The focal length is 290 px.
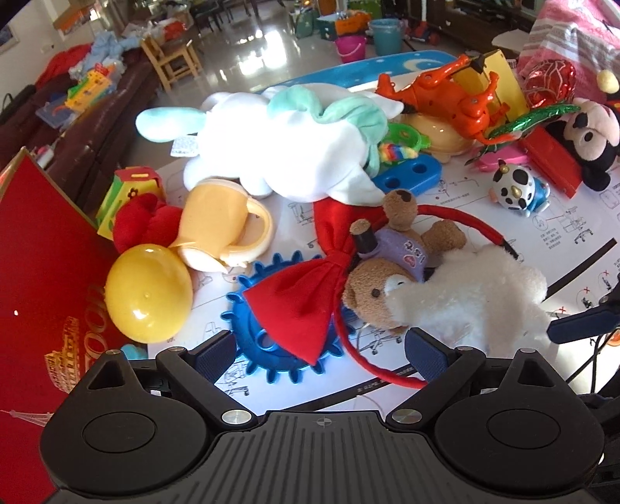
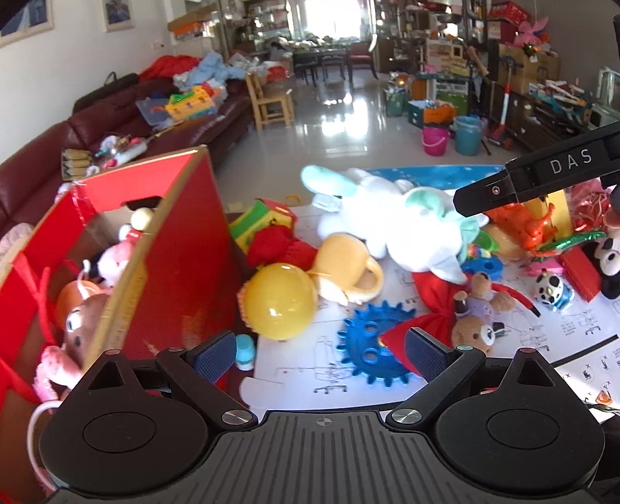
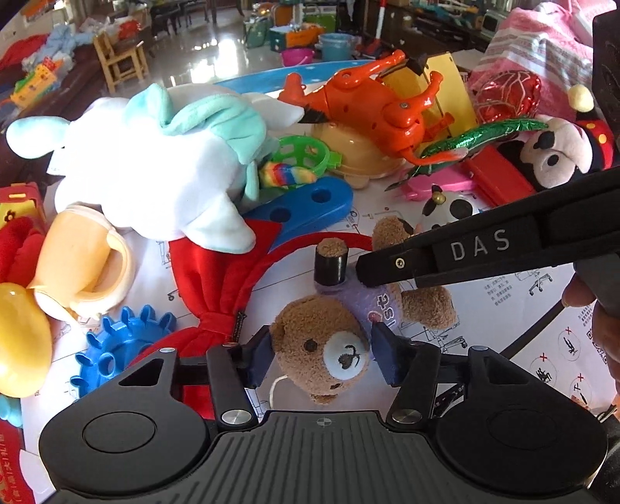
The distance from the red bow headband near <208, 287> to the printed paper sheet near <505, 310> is 0.23 m.
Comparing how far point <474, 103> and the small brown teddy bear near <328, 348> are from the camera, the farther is point <474, 103>.
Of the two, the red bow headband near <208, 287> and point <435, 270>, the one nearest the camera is point <435, 270>.
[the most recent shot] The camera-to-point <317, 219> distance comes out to 0.23 m.
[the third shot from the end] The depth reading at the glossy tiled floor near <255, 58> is 2.03 m.
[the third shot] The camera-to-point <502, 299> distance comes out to 0.21 m.
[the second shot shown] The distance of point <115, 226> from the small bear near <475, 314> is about 0.56 m.
